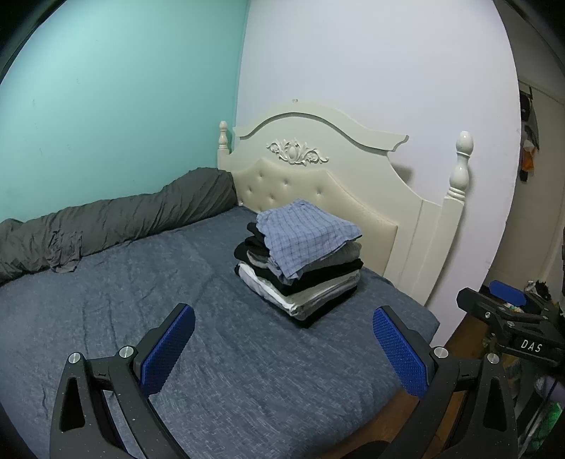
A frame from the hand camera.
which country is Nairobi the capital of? Nairobi is the capital of Kenya.
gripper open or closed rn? It's open, with the two fingers spread apart.
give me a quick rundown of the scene It's a bedroom with a dark blue-grey sheet on the bed and a cream tufted headboard against a white wall. A stack of folded clothes sits near the headboard, with a blue checked piece on top. Black gripper fingers with blue pads show at the bottom, and a similar black and blue device is at the right edge.
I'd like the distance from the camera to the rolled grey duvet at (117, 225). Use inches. 32.3 inches
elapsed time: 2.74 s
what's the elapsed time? Elapsed time is 2.74 s.
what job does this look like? Looks like folding and stacking clothes on a bed.
